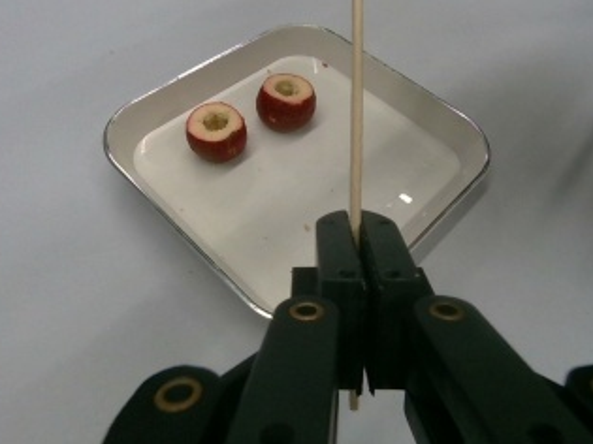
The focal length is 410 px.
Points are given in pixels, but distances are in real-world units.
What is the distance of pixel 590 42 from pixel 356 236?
30.1 cm

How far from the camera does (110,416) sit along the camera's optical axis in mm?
149

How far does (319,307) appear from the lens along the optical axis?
0.073 m

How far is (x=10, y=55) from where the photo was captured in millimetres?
252

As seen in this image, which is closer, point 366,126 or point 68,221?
point 68,221

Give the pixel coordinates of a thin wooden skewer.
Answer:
(358,119)

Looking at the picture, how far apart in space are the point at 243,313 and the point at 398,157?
0.116 m

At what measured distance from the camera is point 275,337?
66 mm

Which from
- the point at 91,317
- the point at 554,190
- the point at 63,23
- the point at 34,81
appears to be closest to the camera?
the point at 91,317

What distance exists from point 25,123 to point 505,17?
1.071 ft

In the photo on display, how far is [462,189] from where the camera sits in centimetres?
20.2

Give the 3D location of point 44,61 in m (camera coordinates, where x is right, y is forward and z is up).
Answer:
(-0.152, 0.250, 0.097)

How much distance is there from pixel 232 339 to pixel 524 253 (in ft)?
0.463

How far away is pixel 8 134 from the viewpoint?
21.8 cm

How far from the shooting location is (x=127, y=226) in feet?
0.627

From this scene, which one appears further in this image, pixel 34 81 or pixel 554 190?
pixel 34 81

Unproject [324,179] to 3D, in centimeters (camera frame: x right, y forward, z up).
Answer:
(1.4, 20.7, 2.1)

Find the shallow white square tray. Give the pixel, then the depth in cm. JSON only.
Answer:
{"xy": [145, 102], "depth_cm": 21.1}

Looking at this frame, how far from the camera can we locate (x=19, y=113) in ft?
0.743
